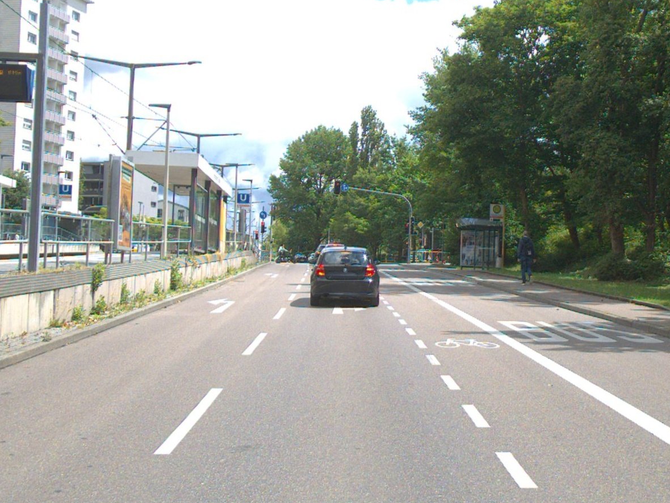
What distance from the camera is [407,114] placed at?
2354 inches

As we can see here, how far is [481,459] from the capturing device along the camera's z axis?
6506 mm

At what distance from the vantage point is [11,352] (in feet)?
39.6

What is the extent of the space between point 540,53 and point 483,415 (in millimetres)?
39455

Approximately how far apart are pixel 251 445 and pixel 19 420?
231 cm

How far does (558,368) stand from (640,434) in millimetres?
4037

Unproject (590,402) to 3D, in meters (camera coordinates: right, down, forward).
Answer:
(2.51, 1.42, 8.88)

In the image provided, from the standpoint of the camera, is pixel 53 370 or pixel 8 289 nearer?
pixel 53 370

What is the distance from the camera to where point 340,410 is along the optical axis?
28.0 ft

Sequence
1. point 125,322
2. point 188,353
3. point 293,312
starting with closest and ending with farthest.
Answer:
point 188,353
point 125,322
point 293,312

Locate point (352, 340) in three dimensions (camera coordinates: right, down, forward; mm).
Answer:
(279, 1356, 14670)

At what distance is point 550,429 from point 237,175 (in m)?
38.0

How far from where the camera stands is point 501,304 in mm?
24198

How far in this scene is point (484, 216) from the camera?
2328 inches

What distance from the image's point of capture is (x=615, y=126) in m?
35.5

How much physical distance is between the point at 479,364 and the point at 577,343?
3218 millimetres

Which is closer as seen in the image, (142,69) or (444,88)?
(142,69)

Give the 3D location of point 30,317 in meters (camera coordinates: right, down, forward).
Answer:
(-4.51, 0.94, 13.98)

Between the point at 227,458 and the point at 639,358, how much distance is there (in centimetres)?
758

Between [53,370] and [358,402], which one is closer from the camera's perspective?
[358,402]

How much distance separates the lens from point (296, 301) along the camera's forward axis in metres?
24.4

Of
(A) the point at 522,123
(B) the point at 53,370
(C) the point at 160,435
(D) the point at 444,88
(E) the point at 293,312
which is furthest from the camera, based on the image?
(D) the point at 444,88

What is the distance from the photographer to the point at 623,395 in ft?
30.7
